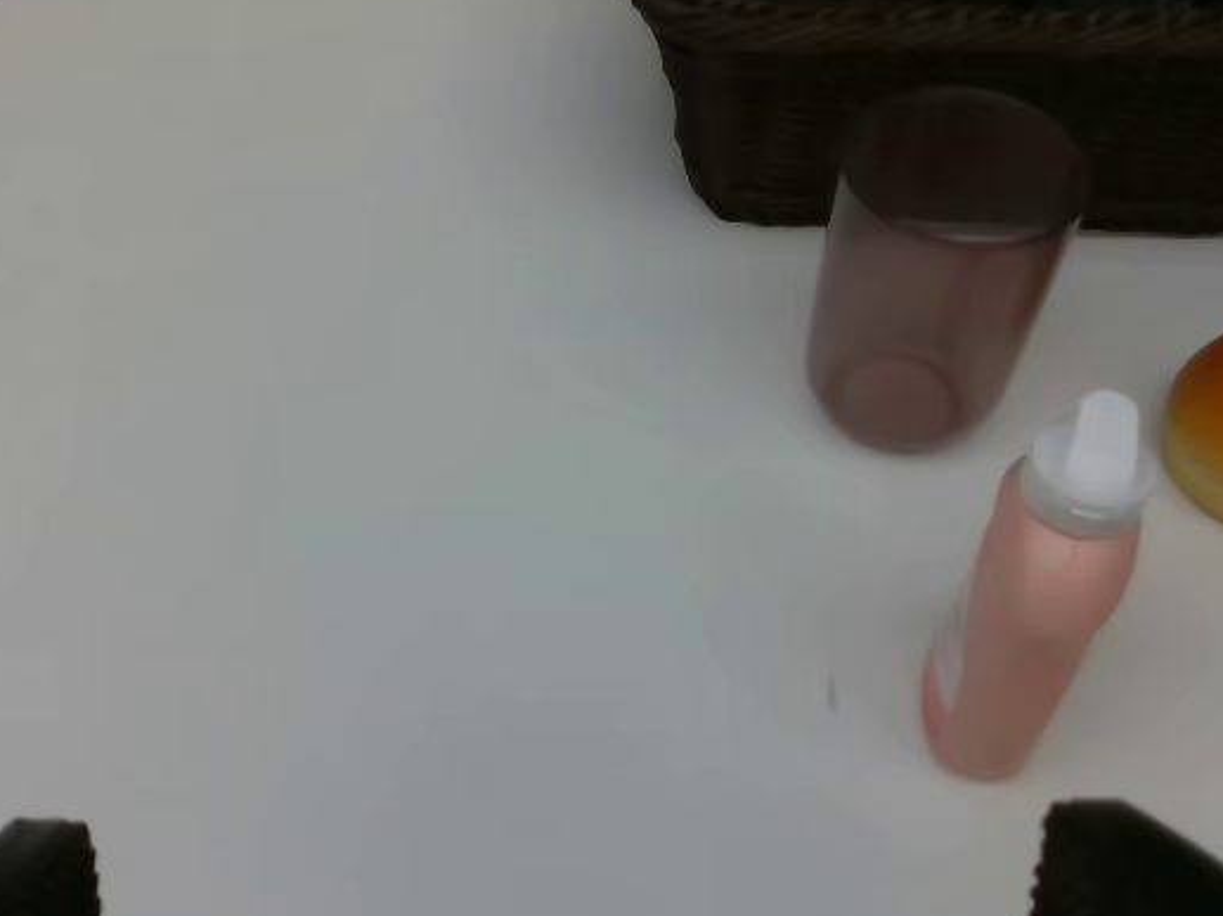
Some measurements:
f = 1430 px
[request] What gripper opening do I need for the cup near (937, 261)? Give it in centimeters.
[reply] 6.2 centimeters.
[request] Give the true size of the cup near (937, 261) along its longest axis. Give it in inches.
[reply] 4.4 inches.
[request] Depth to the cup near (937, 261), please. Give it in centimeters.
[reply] 39.5 centimeters.
